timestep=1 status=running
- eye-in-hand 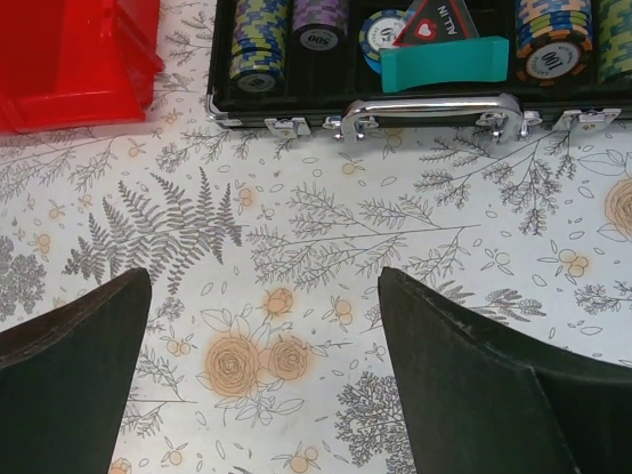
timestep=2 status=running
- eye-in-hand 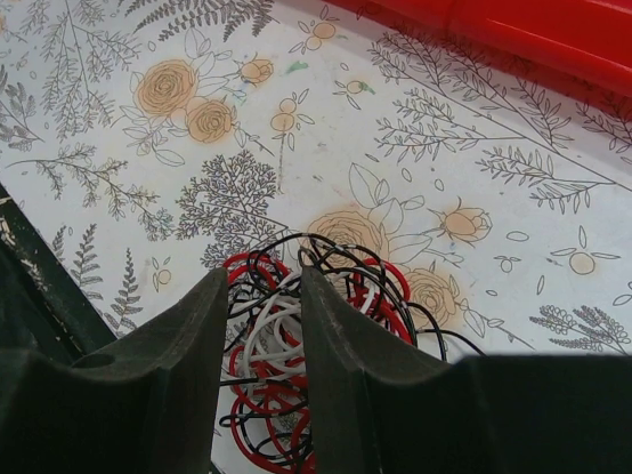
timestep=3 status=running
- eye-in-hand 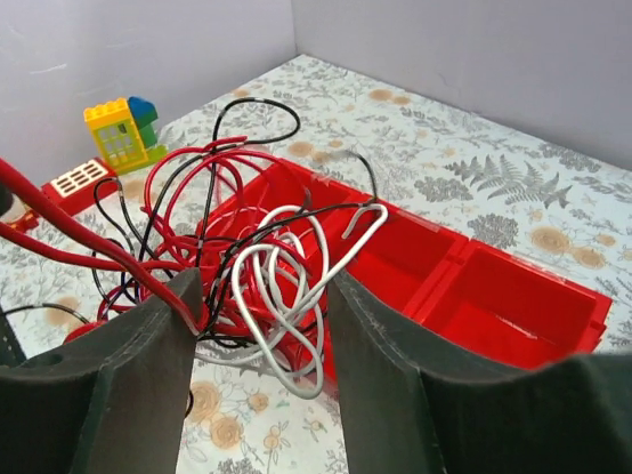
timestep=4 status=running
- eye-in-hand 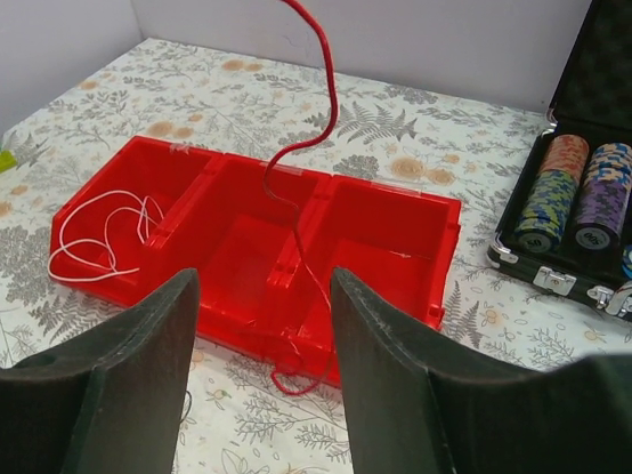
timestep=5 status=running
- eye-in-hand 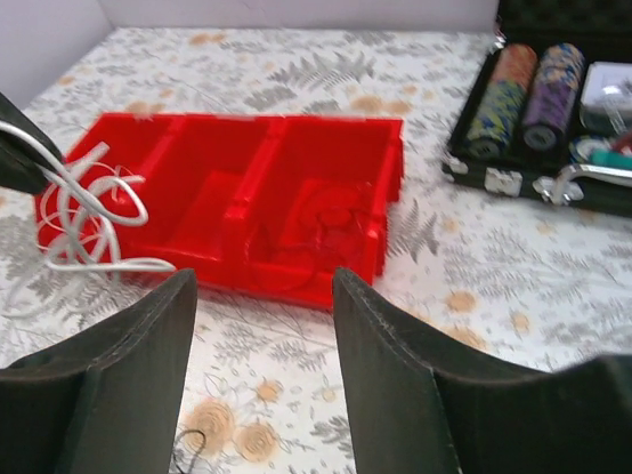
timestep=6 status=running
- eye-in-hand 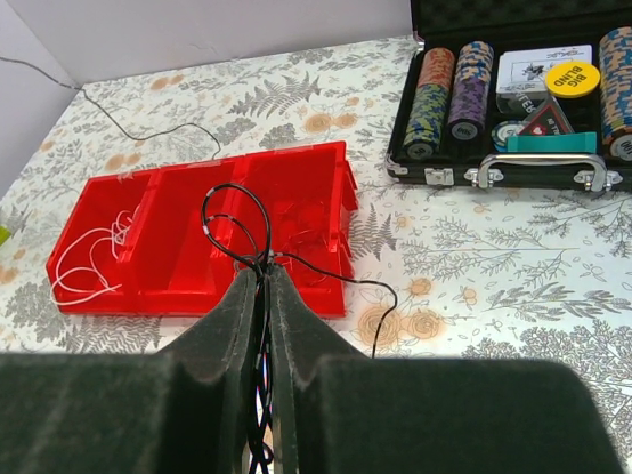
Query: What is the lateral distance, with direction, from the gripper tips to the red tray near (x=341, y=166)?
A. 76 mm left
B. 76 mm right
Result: B.
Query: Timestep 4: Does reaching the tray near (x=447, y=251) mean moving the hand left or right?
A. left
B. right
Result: B.
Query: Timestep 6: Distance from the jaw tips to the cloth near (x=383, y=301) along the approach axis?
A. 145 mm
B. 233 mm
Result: A.
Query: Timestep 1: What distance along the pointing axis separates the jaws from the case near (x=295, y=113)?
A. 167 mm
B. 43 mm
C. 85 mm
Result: A.
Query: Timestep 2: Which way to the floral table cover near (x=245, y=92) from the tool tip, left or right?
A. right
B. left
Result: B.
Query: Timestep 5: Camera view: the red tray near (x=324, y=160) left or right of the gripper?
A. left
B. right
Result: B.
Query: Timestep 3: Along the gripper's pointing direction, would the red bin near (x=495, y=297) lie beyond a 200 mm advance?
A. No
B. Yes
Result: A.
